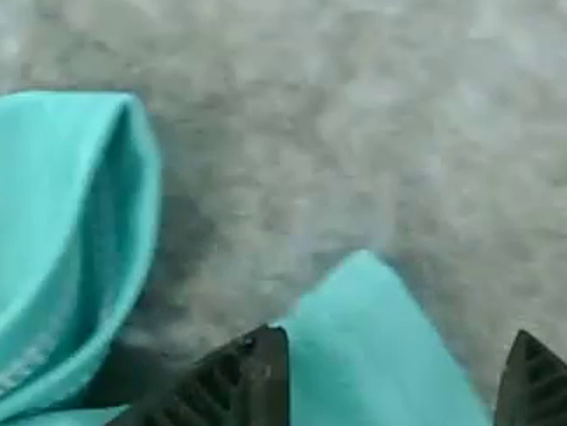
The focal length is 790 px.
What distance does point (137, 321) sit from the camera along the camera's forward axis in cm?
13.4

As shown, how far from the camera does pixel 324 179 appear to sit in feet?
0.41

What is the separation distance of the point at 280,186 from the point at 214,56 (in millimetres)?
22

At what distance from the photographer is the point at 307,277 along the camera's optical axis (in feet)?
0.43

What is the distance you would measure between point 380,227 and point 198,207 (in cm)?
2.9

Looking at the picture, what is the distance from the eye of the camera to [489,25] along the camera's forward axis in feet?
0.38

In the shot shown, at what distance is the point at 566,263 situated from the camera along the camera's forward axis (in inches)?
5.00

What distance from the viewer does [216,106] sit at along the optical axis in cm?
12.2

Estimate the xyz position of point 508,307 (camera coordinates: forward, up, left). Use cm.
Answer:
(13.0, -1.6, -3.8)

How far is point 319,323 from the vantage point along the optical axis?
130 mm

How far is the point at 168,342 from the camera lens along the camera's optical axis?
0.13m

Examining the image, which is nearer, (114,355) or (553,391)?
(553,391)

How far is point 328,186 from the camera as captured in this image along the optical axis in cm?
12.5

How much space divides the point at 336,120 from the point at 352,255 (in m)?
0.02

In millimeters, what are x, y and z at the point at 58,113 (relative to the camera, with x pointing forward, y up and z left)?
(112, 14, 31)

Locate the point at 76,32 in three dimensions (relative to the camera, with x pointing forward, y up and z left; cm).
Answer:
(12.0, 2.6, 3.0)

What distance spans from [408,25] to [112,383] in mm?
77

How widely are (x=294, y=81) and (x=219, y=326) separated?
4.3 centimetres

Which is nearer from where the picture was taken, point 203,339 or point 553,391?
point 553,391

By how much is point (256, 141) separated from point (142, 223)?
0.89 inches
